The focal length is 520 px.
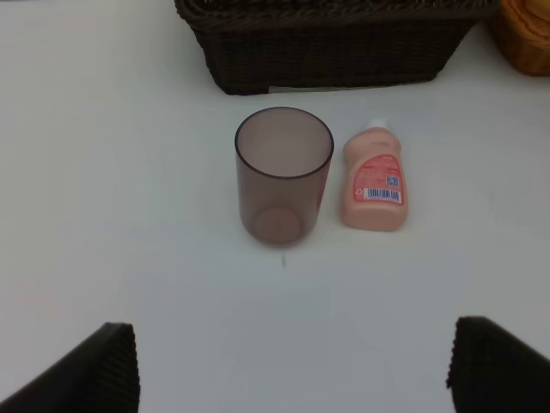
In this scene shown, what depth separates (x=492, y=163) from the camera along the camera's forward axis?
489mm

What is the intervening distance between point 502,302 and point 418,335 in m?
0.074

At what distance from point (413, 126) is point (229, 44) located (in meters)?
0.194

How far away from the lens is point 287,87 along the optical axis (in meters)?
0.528

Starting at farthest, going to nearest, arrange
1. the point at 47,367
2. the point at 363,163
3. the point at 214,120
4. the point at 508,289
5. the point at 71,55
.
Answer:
the point at 71,55 → the point at 214,120 → the point at 363,163 → the point at 508,289 → the point at 47,367

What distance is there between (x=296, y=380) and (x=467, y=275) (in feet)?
0.530

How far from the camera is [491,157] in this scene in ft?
1.623

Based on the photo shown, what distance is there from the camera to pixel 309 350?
1.213 ft

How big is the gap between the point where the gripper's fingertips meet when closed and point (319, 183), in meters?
0.245

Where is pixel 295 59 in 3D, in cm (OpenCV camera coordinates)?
(1.5, -14.1, 49.2)

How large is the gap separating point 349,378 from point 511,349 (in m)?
0.273

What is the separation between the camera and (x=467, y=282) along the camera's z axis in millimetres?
411

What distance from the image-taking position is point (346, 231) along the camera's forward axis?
17.14 inches

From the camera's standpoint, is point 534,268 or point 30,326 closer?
point 30,326

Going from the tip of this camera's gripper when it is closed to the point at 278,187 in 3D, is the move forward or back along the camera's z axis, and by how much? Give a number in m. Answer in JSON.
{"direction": "forward", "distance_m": 0.223}

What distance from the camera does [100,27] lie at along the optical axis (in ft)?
1.895

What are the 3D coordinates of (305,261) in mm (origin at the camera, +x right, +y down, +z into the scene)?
(21, 41, 415)

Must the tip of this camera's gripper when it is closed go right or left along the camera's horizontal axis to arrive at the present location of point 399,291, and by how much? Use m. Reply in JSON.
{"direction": "right", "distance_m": 0.089}

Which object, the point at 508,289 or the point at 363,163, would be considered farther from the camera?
the point at 363,163

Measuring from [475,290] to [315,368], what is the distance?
0.142 m

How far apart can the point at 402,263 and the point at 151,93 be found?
11.60 inches

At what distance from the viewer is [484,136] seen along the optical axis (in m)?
0.511

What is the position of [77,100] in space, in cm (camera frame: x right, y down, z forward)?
(-19.5, -10.6, 50.9)

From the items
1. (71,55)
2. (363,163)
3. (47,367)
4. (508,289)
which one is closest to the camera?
(47,367)

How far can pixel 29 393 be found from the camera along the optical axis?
8.9 cm

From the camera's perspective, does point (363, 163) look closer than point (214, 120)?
Yes

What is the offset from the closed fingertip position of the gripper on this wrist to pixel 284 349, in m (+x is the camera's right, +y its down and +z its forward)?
(0.001, 0.068, 0.246)
